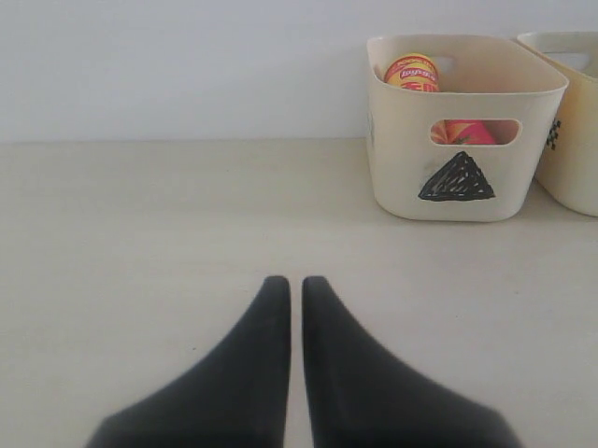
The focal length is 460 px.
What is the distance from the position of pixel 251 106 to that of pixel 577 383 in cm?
50.9

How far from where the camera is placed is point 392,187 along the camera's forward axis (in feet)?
1.61

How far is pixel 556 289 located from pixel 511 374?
0.12 m

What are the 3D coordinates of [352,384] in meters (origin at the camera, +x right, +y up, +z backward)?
(0.008, -0.025, -0.065)

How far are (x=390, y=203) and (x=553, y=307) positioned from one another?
0.601 ft

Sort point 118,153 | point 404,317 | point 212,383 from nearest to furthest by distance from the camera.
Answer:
point 212,383 → point 404,317 → point 118,153

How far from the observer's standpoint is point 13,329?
36.6 cm

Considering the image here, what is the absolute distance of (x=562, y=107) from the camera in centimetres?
49.0

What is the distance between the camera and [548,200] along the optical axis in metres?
0.54

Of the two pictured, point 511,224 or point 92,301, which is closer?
point 92,301

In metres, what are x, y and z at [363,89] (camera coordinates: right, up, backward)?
(0.093, 0.162, -0.654)

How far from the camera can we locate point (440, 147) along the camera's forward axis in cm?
44.1

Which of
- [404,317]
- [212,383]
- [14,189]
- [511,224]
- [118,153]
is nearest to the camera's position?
[212,383]

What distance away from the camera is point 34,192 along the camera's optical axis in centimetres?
54.6

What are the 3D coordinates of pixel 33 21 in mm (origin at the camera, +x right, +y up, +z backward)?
(-344, 238, -606)

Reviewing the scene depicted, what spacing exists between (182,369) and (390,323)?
0.541 feet

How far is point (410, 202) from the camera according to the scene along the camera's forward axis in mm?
488

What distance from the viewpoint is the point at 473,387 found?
325 millimetres

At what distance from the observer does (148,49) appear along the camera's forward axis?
2.050 feet

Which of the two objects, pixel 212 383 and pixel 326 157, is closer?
pixel 212 383

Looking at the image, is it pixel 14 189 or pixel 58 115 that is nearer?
pixel 14 189

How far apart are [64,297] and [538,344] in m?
0.39

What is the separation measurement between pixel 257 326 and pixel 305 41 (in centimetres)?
58.2
